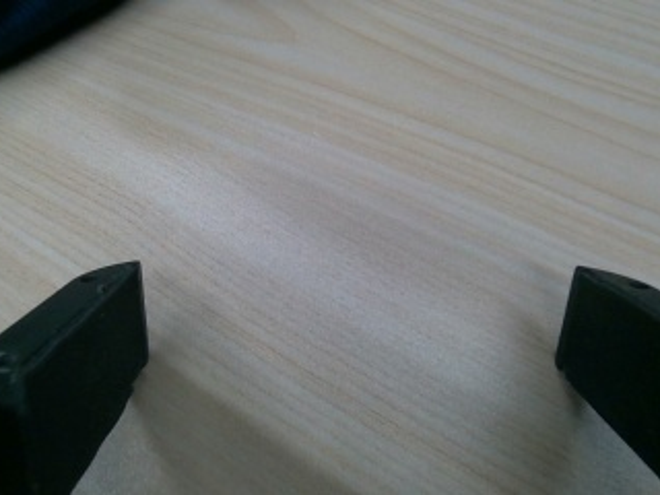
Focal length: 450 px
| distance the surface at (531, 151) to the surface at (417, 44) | 5.2 centimeters |
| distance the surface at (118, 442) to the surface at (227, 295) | 3.9 centimeters |
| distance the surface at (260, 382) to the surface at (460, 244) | 6.0 centimeters |
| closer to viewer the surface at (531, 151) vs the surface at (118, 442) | The surface at (118, 442) |
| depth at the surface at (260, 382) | 9.8 centimeters |
